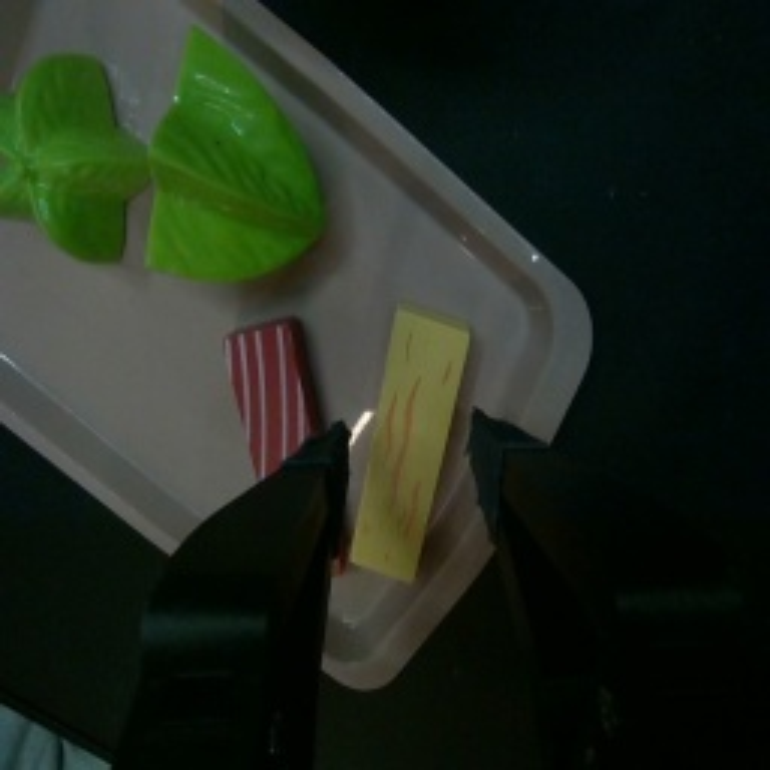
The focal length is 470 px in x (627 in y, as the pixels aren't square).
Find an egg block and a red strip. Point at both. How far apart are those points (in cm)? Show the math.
Egg block: at (410, 437), depth ≈ 16.2 cm
Red strip: at (278, 395), depth ≈ 16.5 cm
Difference across the image ≈ 4.7 cm
Depth difference = 16.5 - 16.2 = 0.3 cm
Total distance = sqrt(difference across the image^2 + depth difference^2) = sqrt(4.7^2 + 0.3^2) = 4.7 cm
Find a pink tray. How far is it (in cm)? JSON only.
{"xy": [527, 287], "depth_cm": 15.3}
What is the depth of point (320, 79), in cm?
14.1
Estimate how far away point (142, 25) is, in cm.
15.2
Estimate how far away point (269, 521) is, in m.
0.090
